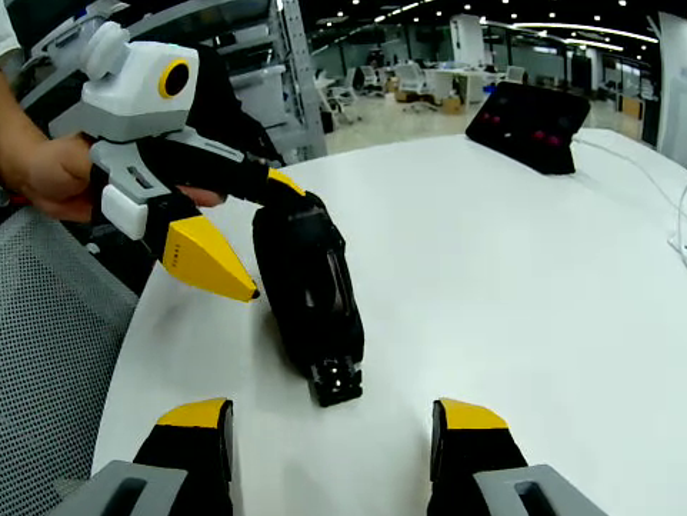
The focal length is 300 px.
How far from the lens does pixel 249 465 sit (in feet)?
0.415

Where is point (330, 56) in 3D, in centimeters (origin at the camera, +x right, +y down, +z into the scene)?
(-20.5, -366.1, 462.4)

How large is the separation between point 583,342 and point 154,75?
0.311 m

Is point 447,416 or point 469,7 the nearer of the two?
point 447,416

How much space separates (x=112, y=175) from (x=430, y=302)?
209 millimetres

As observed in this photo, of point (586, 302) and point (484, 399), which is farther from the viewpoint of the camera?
point (586, 302)

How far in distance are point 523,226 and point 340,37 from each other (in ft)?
19.137

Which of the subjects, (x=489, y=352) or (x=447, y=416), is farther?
(x=489, y=352)

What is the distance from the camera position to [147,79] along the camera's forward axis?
4.59 inches

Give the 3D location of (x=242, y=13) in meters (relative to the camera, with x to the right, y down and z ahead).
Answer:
(-0.358, -0.883, 0.782)

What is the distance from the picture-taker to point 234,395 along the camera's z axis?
16.3 cm

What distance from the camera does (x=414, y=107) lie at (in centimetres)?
356.1

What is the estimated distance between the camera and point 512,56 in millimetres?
3926

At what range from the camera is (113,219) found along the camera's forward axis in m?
0.106

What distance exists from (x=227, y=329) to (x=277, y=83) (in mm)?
1017

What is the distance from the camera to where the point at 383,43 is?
4579 mm

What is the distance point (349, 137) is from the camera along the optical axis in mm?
2830
